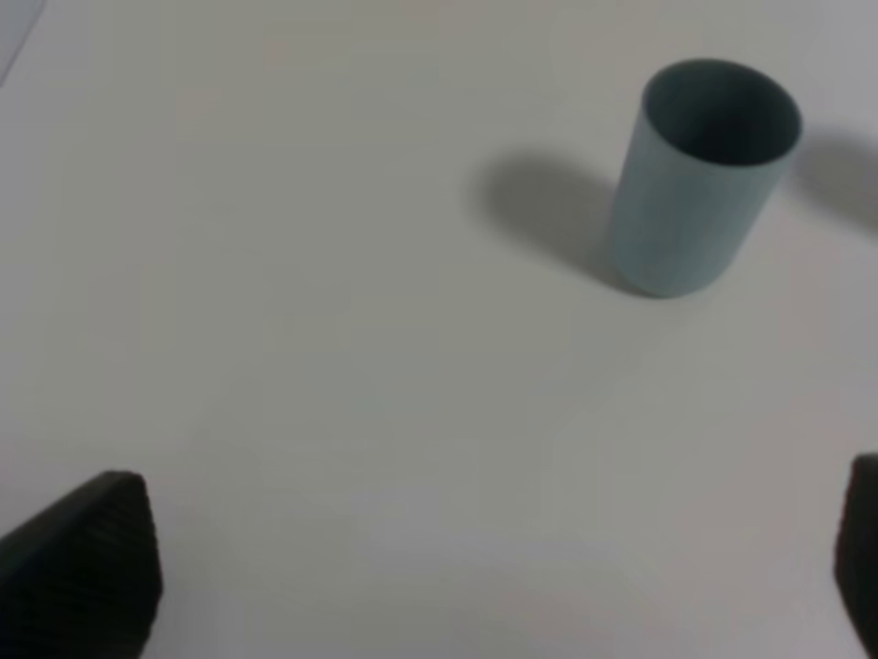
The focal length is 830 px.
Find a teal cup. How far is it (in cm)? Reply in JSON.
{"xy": [718, 131], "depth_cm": 36.1}
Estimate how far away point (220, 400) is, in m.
0.340
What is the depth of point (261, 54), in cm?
47.9
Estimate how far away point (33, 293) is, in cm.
37.1
